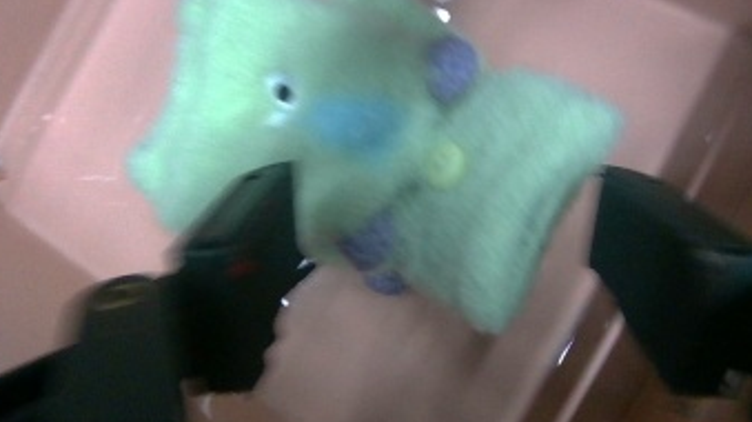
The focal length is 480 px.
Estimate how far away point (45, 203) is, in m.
0.186
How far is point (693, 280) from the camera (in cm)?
6.5
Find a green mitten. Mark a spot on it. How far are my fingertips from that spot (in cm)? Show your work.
Where the fingertips would meet: pixel (442, 214), depth ≈ 11.4 cm
Green mitten: pixel (444, 152), depth ≈ 11.5 cm
Ahead = object depth − fingertip depth = 11.5 − 11.4 = 0.1 cm
Right of the fingertips ≈ 0.1 cm
Down from the fingertips ≈ -1.5 cm
Distance = √(ahead² + right² + down²) = √(0.1² + 0.1² + (-1.5)²) = 1.5 cm
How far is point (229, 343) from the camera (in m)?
0.069
